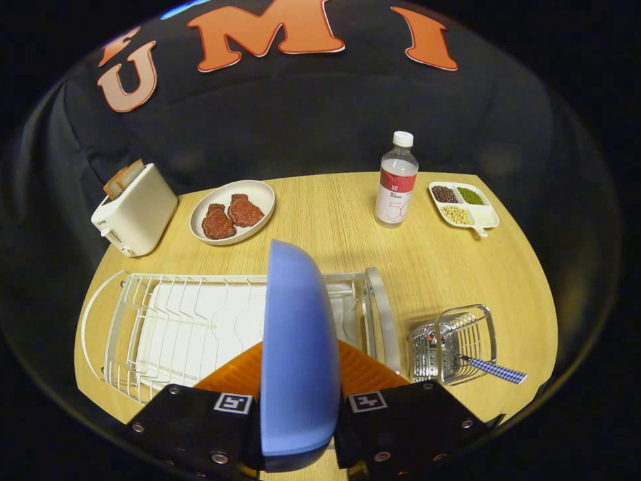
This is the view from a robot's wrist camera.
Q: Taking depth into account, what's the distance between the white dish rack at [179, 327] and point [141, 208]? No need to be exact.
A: Around 11 inches.
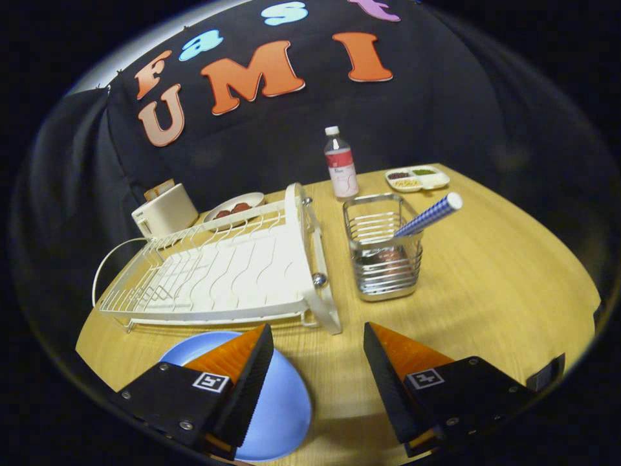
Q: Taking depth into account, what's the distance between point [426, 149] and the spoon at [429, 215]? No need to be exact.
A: Around 26 inches.
